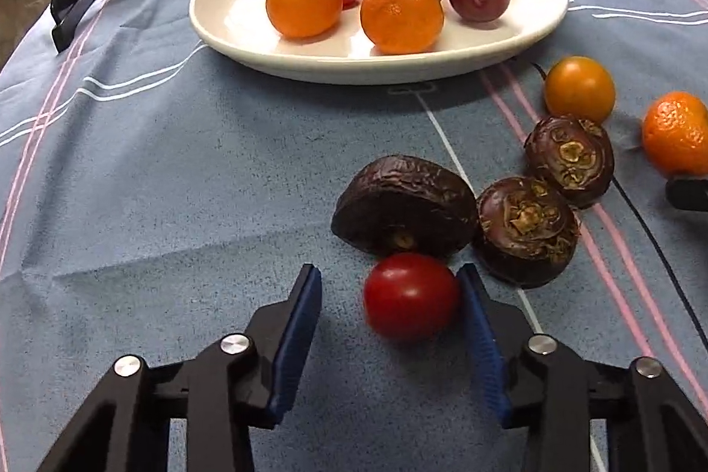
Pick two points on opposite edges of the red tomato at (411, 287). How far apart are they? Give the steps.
Actual size: about 2.7 cm
Edge pixels: (411, 252), (411, 341)
Apparent size = 341 - 252 = 89 px
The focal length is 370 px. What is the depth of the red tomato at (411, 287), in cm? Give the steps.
Depth = focal length * actual size / apparent size = 370 * 2.7 / 89 = 11.2 cm
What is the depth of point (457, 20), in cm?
21.5
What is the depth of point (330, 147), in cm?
16.6
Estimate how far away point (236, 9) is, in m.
0.222
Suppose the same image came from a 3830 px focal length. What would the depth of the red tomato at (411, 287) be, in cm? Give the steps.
Depth = focal length * actual size / apparent size = 3830 * 2.7 / 89 = 116.2 cm
